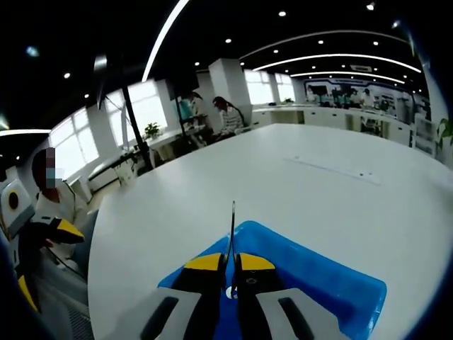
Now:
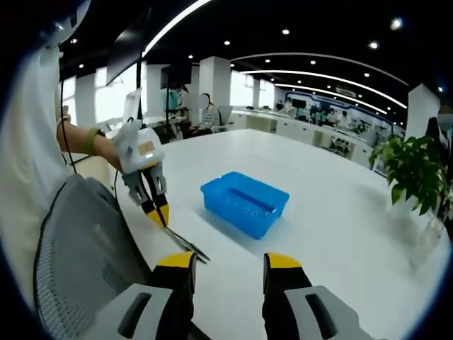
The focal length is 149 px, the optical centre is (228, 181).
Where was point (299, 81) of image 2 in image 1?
[314, 67]
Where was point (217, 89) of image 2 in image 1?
[233, 91]
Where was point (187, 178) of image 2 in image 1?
[176, 225]
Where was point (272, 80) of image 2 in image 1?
[286, 71]
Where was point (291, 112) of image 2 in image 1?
[315, 100]
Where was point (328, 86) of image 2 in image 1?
[343, 66]
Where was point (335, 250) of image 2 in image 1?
out of view
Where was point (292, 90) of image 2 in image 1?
[309, 78]
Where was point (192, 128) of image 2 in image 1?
[214, 135]
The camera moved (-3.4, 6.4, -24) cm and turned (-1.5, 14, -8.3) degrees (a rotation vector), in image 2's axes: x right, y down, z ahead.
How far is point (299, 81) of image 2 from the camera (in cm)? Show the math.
Match in image 1: (314, 67)
Lens distortion: too large to triangulate
Depth: about 462.5 cm
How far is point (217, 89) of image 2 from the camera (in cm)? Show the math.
Match in image 1: (233, 91)
Lens distortion: too large to triangulate
Depth: about 365.2 cm
